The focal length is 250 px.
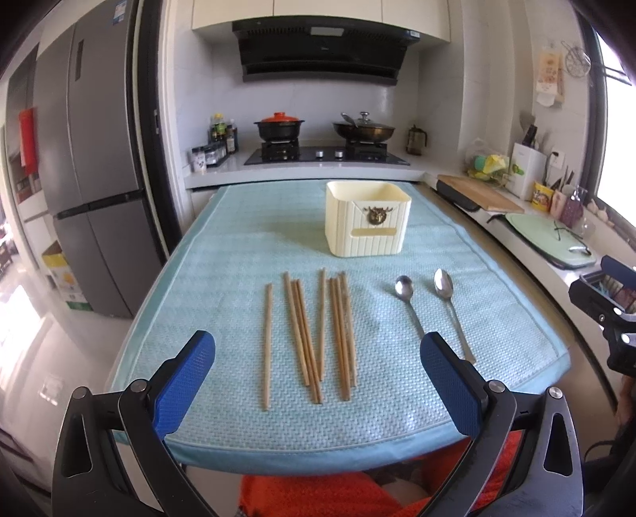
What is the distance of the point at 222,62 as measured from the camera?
1.003m

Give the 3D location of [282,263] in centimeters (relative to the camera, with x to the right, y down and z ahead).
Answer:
(-6.7, 0.1, 49.0)

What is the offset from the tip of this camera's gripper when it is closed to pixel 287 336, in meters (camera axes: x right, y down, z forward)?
(-0.040, 0.071, 0.212)

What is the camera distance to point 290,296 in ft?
1.323

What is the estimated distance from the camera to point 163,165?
0.760 metres

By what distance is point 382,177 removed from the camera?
0.950m

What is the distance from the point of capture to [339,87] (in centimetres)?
118.0

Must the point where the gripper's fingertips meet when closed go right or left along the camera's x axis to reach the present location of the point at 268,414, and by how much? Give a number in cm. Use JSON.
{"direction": "left", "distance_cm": 5.5}

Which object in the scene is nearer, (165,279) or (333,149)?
(165,279)

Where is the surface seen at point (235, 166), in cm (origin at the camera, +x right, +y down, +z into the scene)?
(-34.5, -41.5, 95.9)

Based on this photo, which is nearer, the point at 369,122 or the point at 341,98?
the point at 369,122

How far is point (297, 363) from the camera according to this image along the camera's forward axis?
12.02 inches

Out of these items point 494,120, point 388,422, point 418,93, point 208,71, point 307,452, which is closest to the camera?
point 307,452

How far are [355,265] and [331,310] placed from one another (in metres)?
0.130

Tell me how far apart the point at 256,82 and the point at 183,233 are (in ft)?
3.159

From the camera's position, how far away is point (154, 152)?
28.43 inches

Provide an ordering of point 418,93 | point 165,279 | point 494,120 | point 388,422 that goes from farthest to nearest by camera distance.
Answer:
point 418,93, point 494,120, point 165,279, point 388,422

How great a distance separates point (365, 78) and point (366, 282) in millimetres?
1279

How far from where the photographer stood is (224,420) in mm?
229

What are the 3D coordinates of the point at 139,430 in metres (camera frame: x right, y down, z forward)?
(-0.050, 0.048, 0.043)

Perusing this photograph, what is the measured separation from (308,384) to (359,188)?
43.1 centimetres

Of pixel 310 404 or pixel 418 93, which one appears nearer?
pixel 310 404

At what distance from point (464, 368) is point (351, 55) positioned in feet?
4.734

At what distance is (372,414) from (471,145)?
124.3cm

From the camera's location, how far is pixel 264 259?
50.1 centimetres

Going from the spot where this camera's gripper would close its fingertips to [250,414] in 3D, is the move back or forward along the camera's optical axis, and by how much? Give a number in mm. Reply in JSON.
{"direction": "forward", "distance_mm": 108}

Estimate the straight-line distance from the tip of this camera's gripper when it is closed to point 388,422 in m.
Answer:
0.199
